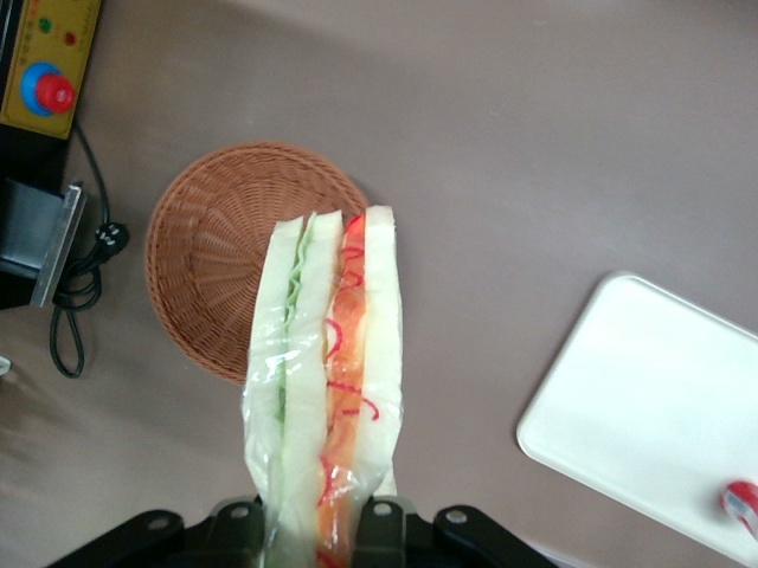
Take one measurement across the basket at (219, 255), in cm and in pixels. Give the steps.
True size ≈ 27.7 cm
Edge pixels: (170, 334), (301, 148)
Size in the image = sqrt((301 - 170)^2 + (334 - 148)^2) = 228 px
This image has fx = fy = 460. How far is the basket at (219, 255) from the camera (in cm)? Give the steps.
Distance = focal length * true size / size in the image = 460 * 27.7 / 228 = 55.9 cm
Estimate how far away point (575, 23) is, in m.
0.529
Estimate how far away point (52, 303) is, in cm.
62.0
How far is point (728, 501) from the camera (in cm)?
58.0
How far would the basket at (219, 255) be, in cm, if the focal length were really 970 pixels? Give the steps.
Distance = focal length * true size / size in the image = 970 * 27.7 / 228 = 117.8 cm
